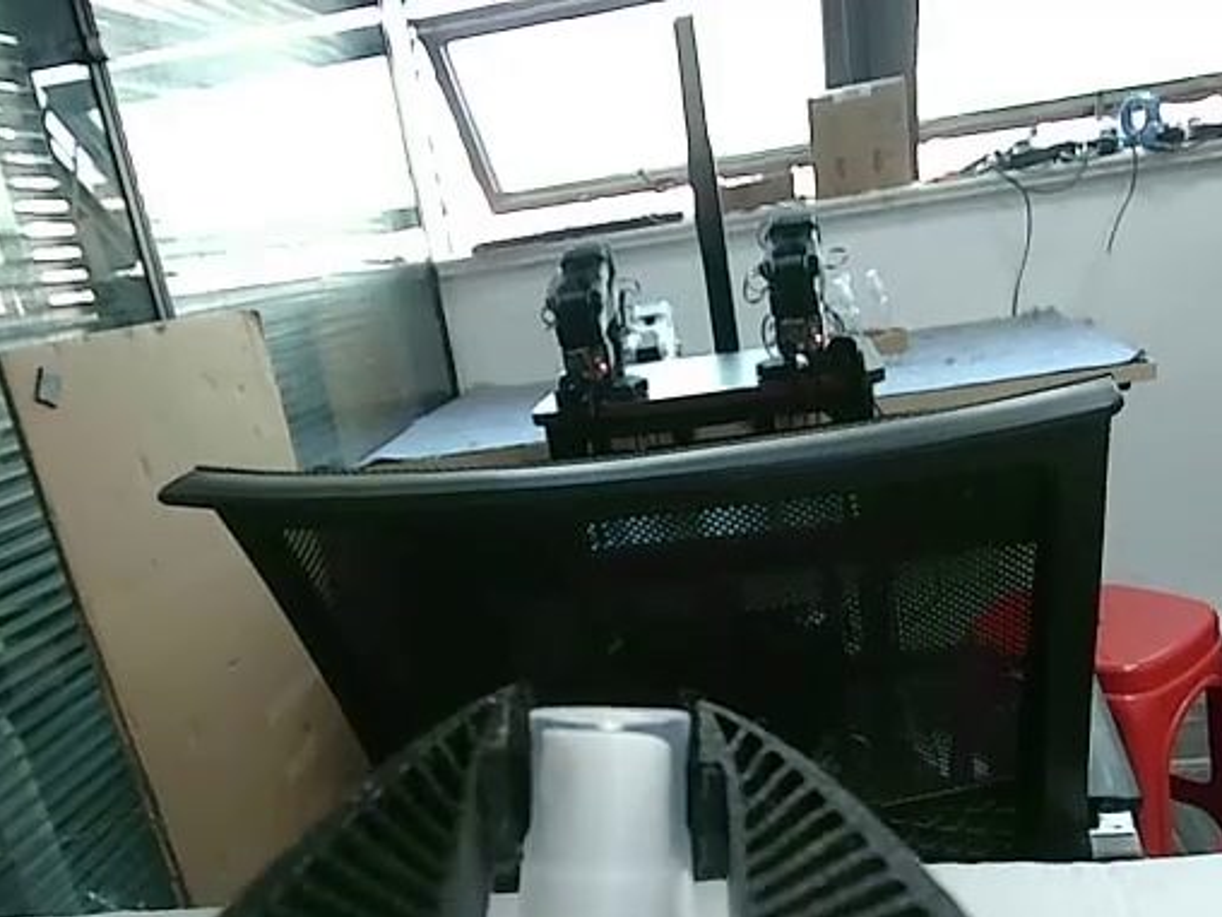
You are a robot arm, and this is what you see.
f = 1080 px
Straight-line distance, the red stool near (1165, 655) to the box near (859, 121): 1.2 meters.
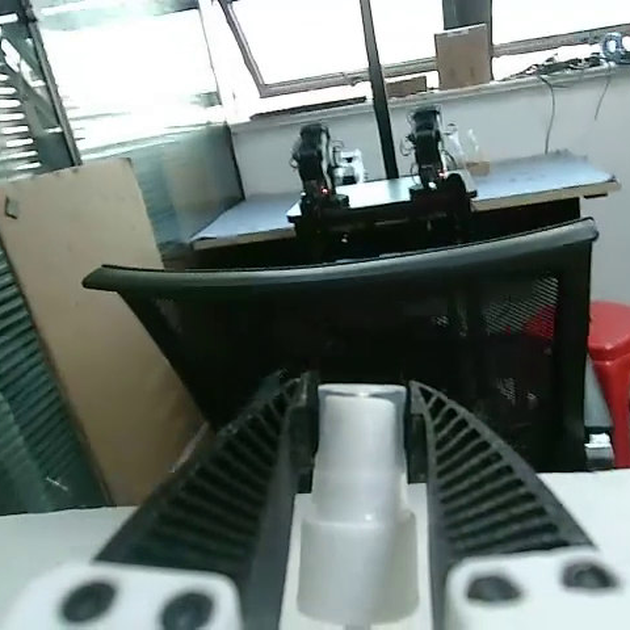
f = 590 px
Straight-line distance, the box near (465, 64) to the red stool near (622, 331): 1.1 meters.
